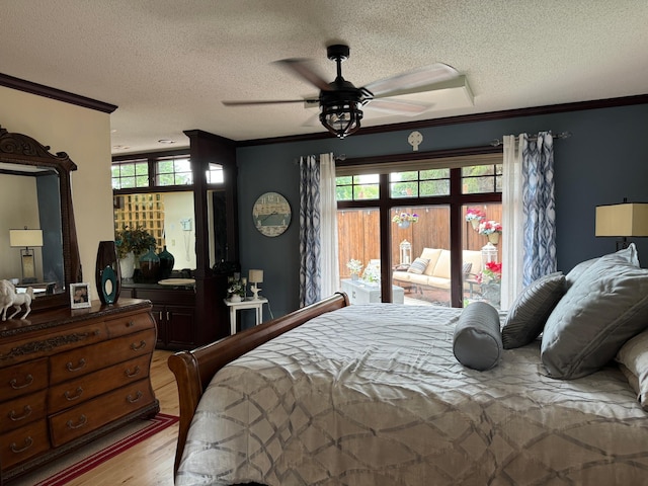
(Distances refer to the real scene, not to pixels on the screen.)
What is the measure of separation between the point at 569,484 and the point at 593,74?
290 cm

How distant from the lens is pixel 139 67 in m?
2.90

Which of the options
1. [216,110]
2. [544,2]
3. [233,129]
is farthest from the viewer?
[233,129]

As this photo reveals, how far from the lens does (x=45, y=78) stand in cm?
306

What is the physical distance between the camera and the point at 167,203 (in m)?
5.93

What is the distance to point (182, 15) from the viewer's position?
221 centimetres

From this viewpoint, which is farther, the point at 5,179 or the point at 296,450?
the point at 5,179

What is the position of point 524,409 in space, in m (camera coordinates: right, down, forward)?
(0.69, 0.57, 1.55)

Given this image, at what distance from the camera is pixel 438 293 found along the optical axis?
15.6ft

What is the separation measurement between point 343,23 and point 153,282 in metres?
4.04

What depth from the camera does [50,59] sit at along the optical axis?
2.72 meters

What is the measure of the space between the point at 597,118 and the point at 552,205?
0.84 m

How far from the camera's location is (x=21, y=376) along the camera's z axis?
2.46m

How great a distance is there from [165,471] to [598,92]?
4205mm

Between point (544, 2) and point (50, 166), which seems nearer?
point (544, 2)

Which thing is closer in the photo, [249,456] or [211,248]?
[249,456]

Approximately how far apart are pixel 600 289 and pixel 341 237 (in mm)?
3448

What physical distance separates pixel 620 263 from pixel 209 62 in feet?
8.37

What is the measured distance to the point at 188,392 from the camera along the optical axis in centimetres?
193

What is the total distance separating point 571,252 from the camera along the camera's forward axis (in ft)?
13.5

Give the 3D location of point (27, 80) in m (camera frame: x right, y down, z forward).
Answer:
(-2.03, -1.12, 3.09)

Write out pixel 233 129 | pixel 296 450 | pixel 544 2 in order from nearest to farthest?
pixel 296 450
pixel 544 2
pixel 233 129

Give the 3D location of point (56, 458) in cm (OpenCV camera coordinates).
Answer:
(-156, 125, 262)
